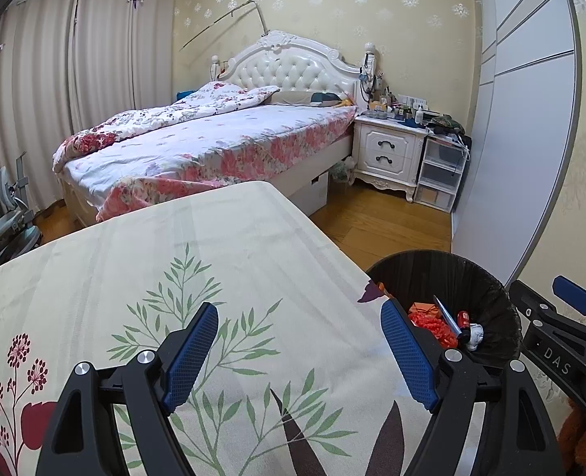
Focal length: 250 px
Operator: Camera distance of pixel 336,29 in m?
Robot: Around 1.61 m.
Operator: Need the closer of pixel 384,251 and pixel 172,72 to the camera.
Robot: It looks like pixel 384,251 is nearer.
Operator: From where this photo was taken, how far away is pixel 421,294 in m?
Robot: It's roughly 0.39 m from the lens.
Operator: Estimate the distance from the camera to pixel 207,54. Give it in m.
Robot: Around 2.33 m.
Operator: distance camera pixel 361,345
Give it in m.
Robot: I'd say 0.19 m.
Operator: Say the depth of pixel 477,338. Give it in m.
Robot: Somewhere near 0.30 m.
Operator: How far apart, point to point, are pixel 207,54 and pixel 384,251 in m?
Robot: The distance is about 3.00 m.
